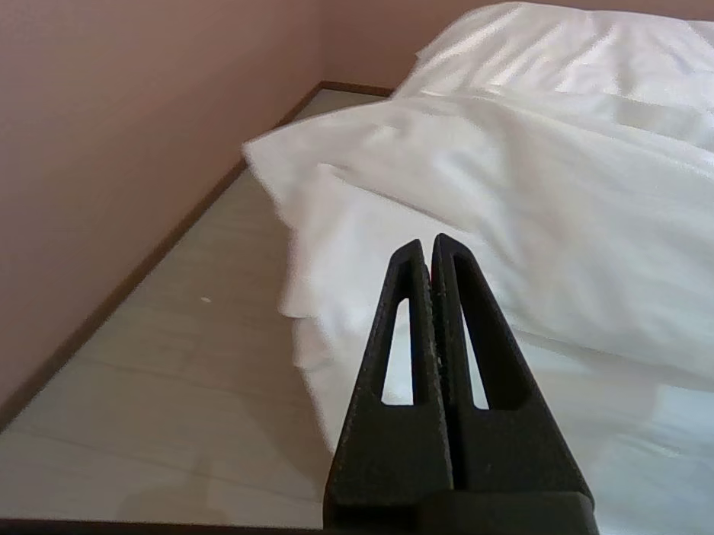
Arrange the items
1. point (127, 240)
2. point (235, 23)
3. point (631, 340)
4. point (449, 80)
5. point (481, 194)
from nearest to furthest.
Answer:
point (631, 340), point (481, 194), point (449, 80), point (127, 240), point (235, 23)

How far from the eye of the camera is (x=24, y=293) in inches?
41.65

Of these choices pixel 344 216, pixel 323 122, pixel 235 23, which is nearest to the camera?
pixel 344 216

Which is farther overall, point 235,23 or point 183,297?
point 235,23

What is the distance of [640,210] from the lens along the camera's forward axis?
389mm

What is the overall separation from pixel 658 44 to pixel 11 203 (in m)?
1.55

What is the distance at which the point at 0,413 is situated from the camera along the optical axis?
1.04 m

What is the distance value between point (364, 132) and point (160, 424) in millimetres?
801

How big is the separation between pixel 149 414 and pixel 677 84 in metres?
1.30

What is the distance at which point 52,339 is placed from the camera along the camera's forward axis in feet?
3.77

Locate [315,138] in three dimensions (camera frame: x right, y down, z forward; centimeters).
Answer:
(-5.0, -15.9, 62.3)

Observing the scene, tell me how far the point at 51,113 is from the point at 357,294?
917 mm

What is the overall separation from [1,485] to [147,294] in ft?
1.75

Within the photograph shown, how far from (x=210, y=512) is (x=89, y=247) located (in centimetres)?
68.3

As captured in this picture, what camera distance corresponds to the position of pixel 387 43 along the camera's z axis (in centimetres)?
242.5

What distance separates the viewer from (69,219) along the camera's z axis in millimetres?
1142

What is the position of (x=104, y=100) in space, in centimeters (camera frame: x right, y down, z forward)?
(-57.9, -38.3, 118.1)

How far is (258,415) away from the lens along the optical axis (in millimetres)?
1076

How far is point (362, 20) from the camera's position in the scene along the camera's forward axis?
2.38 m

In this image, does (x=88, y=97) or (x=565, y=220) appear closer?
(x=565, y=220)

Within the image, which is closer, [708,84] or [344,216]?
[344,216]

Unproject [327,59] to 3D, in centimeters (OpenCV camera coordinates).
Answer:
(-14.6, -105.1, 255.1)

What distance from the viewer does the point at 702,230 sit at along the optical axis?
1.189 ft
